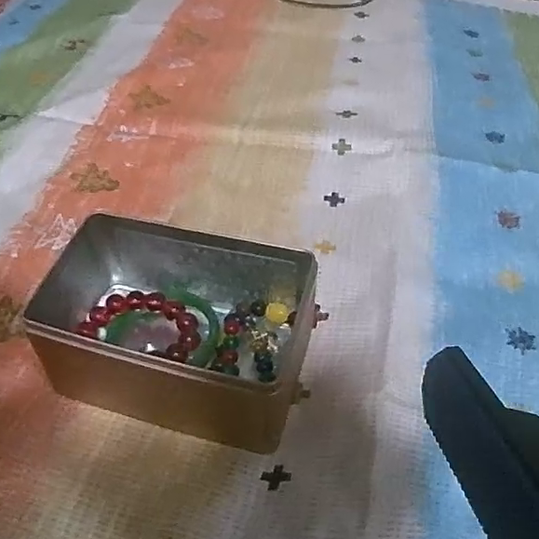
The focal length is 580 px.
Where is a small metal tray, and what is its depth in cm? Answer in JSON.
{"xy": [110, 253], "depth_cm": 36.2}
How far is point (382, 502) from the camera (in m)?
0.254
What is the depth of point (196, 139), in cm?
50.8
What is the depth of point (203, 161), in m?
0.485
